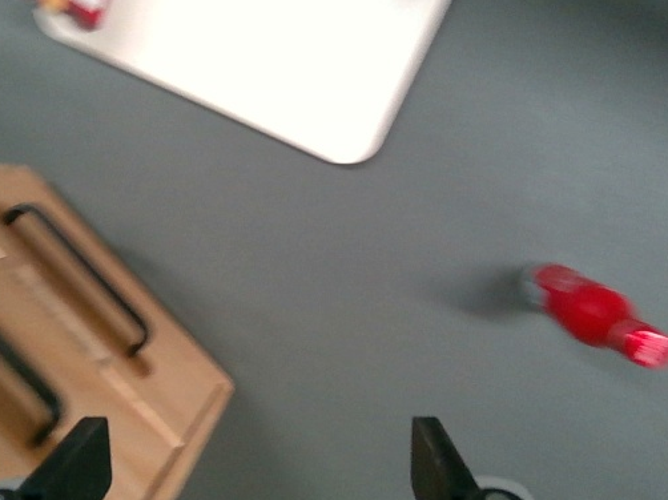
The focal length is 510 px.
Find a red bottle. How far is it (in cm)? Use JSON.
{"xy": [595, 313], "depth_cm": 41.1}
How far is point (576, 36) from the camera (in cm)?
49.7
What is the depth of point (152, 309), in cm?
56.7
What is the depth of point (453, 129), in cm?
52.3
